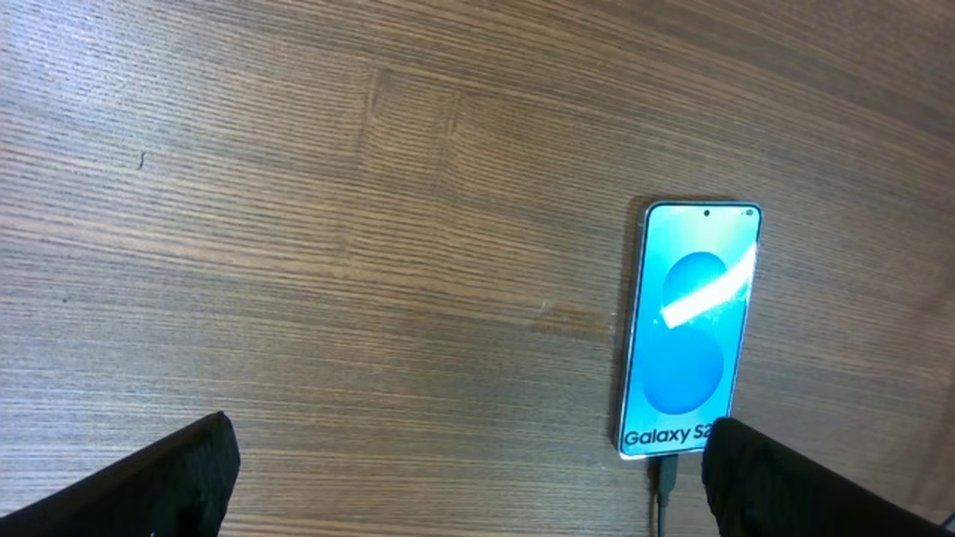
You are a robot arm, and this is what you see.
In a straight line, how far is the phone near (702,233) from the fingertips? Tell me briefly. The phone is 0.202m away.
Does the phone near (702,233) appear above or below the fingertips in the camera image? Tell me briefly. In the camera image, the phone near (702,233) is above the fingertips.
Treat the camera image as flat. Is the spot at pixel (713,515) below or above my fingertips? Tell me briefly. The spot at pixel (713,515) appears below the fingertips in the camera image.
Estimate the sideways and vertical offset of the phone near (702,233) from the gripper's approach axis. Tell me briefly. Go 0.117m to the right and 0.021m down.
